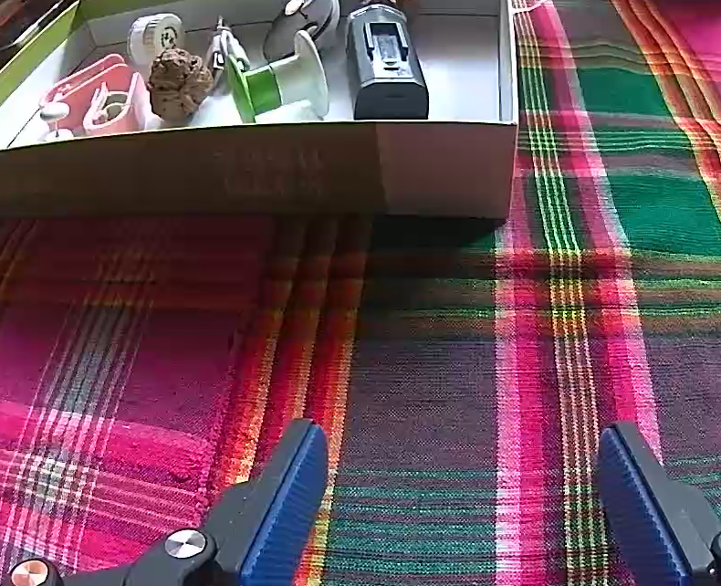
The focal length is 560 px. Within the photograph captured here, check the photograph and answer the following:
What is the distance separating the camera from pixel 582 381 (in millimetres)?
127

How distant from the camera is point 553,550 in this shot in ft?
0.341

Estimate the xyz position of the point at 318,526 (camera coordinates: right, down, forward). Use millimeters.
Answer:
(-11, 51, 116)

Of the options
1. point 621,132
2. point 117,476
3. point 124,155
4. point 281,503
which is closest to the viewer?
point 281,503

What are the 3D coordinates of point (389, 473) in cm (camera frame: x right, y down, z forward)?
(0.6, 4.0, 12.1)

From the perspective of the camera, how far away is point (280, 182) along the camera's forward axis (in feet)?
0.535

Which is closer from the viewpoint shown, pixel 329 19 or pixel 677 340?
pixel 677 340

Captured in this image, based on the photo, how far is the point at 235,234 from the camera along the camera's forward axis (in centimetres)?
17.5

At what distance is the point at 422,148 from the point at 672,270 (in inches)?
3.14

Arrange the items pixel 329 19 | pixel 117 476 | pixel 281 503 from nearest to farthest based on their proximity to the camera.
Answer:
pixel 281 503
pixel 117 476
pixel 329 19

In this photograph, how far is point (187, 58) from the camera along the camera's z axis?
204mm

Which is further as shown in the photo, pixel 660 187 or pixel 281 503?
pixel 660 187

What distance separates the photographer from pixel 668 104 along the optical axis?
194mm

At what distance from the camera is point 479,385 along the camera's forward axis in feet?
0.432

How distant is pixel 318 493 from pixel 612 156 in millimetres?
146

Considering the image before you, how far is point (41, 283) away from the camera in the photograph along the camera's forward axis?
0.577ft

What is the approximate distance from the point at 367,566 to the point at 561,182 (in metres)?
0.129

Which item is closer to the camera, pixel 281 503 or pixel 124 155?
pixel 281 503

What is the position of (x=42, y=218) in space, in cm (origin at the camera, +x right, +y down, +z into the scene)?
(-12.7, -2.8, 19.6)

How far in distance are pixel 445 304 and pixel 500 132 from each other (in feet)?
0.156

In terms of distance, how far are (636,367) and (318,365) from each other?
0.081 meters

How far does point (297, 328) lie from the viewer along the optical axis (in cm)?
15.0

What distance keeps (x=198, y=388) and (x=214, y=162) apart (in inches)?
2.58
